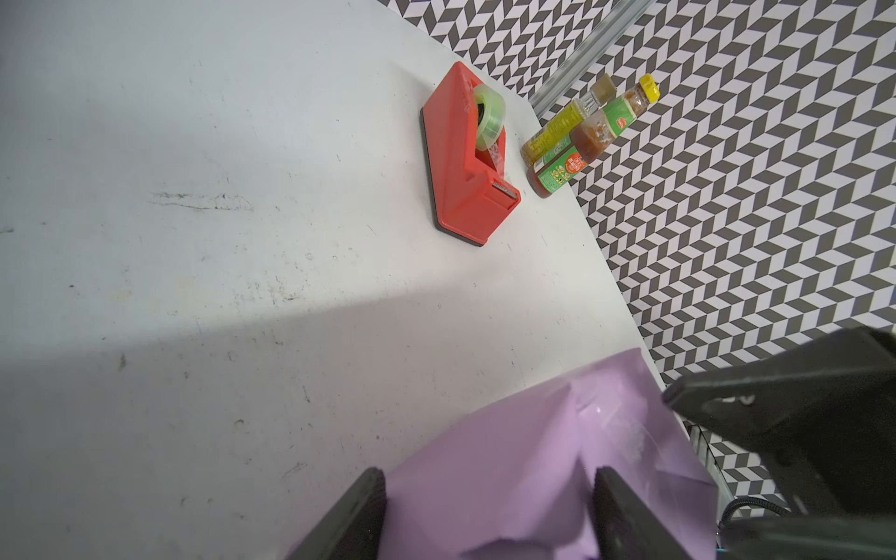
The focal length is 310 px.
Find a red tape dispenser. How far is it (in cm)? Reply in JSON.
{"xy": [462, 115], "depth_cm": 29.0}
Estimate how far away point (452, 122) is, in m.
0.297
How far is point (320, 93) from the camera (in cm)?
27.0
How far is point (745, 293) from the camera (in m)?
0.573
